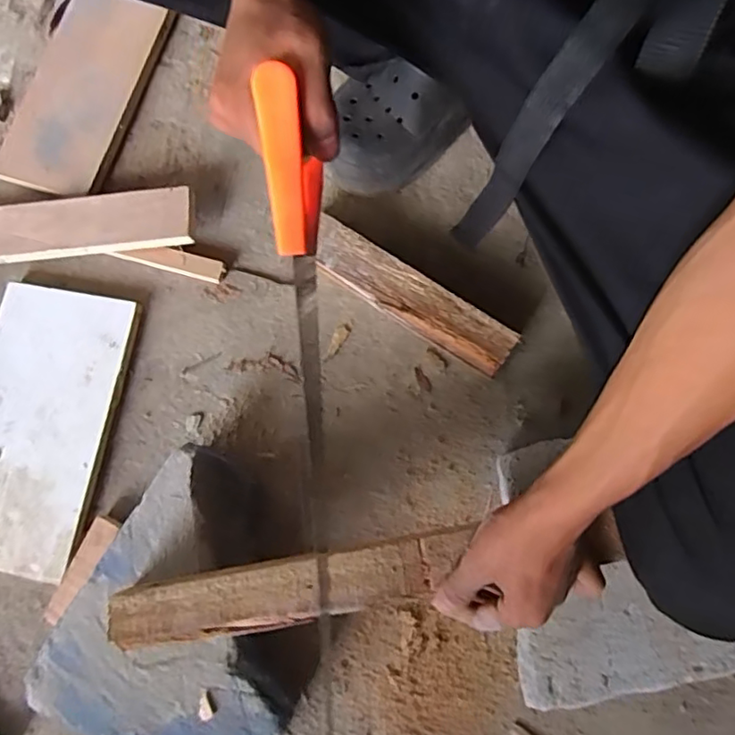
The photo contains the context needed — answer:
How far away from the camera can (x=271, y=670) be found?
0.496 metres

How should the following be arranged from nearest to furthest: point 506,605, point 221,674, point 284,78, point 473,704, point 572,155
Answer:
point 284,78, point 572,155, point 506,605, point 221,674, point 473,704

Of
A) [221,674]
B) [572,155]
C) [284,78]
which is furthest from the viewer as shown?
[221,674]

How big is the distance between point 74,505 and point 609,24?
57.7cm

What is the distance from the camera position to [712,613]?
33.1 centimetres

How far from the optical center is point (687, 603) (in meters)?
0.341

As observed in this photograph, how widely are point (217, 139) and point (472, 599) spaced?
0.523 metres

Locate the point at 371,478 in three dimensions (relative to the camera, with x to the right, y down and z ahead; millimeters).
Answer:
(4, 106, 581)

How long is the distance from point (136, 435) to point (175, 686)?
0.758 feet

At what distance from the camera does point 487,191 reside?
0.406 meters

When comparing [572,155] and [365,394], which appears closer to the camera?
[572,155]

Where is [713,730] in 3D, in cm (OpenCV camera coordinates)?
(30.3, 31.6, 52.8)

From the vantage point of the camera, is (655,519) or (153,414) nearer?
(655,519)

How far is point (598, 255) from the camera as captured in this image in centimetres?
34.9

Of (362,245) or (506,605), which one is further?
(362,245)

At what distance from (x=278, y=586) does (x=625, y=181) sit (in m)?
0.364

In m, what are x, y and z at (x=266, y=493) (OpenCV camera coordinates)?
(-0.095, 0.118, 0.575)

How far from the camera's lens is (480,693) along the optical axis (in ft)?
1.789

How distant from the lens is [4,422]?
588 millimetres

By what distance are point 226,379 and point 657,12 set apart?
46.6 cm

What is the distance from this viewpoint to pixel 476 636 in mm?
551

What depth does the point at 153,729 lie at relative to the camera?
1.584 ft

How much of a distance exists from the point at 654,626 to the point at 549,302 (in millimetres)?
301
